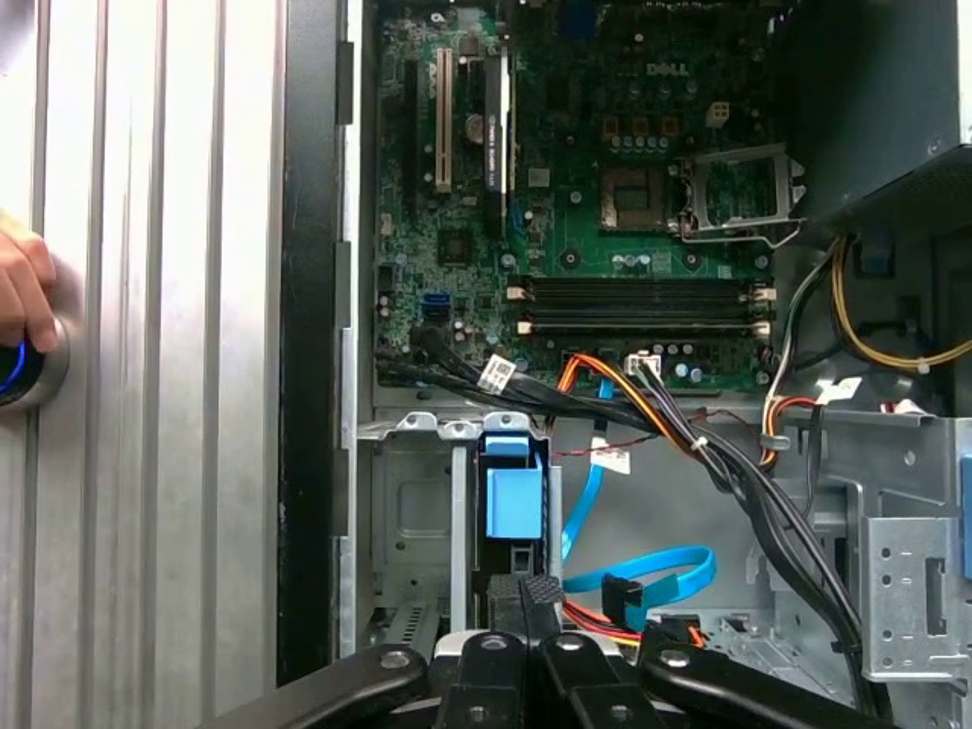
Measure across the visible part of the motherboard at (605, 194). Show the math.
Real size: about 24.8 cm
Opposite edges: (378, 191), (796, 198)
Size in the image = sqrt((796 - 378)^2 + (198 - 191)^2) = 418 px
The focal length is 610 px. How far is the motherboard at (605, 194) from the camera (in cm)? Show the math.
Distance = focal length * real size / size in the image = 610 * 24.8 / 418 = 36.2 cm
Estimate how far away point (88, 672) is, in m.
0.387
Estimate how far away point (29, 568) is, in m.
0.389
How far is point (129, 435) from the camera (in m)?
0.391
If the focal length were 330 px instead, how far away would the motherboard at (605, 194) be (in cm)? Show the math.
Distance = focal length * real size / size in the image = 330 * 24.8 / 418 = 19.6 cm
